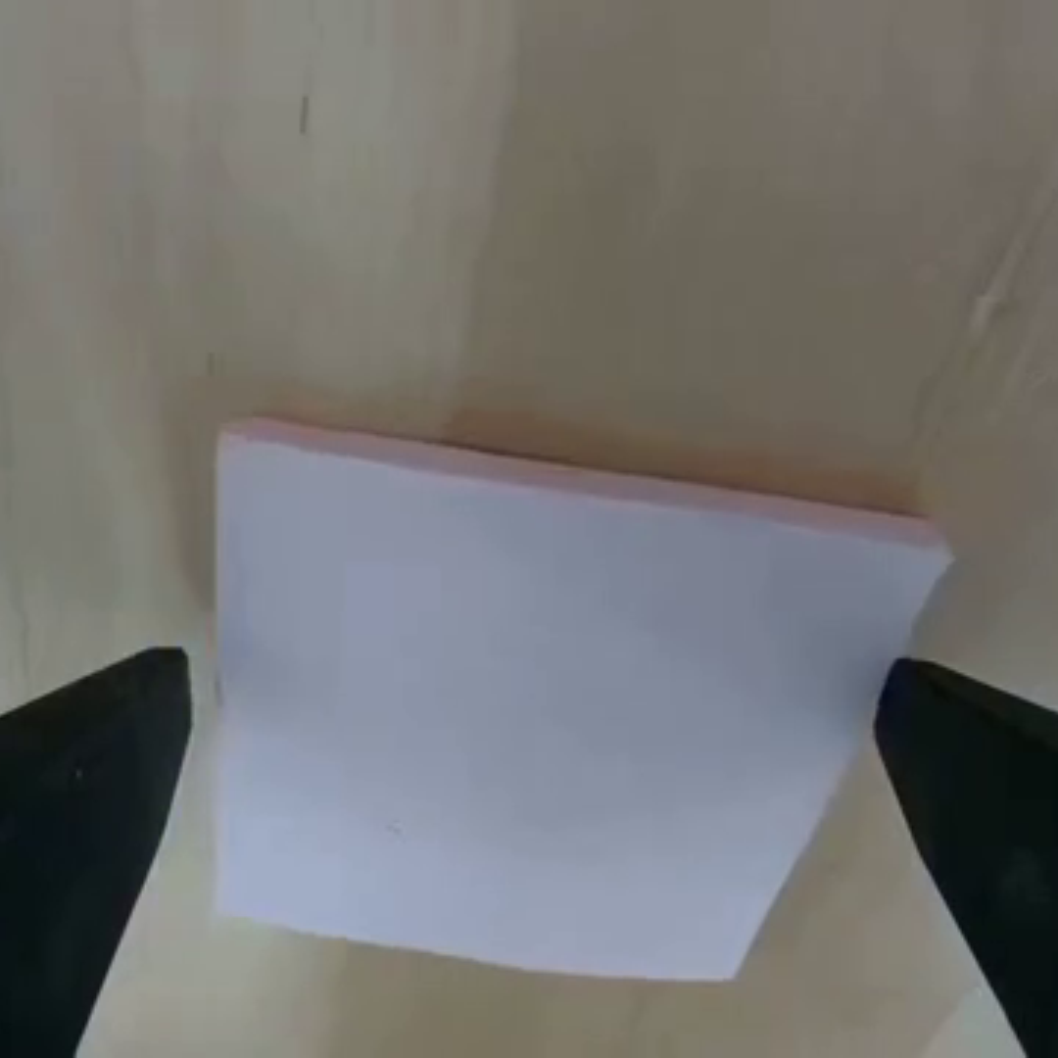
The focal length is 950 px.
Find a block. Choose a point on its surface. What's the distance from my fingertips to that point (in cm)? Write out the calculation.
Where the fingertips would meet: pixel (537, 704), depth ≈ 11.0 cm
Block: pixel (562, 706), depth ≈ 11.5 cm
Ahead = object depth - fingertip depth = 11.5 - 11.0 = 0.5 cm
Right of the fingertips ≈ 0.4 cm
Down from the fingertips ≈ 0.1 cm
Straight-line distance = √(ahead² + right² + down²) = √(0.5² + 0.4² + 0.1²) = 0.6 cm
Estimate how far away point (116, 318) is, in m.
0.097
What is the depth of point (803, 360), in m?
0.094
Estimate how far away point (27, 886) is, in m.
0.075
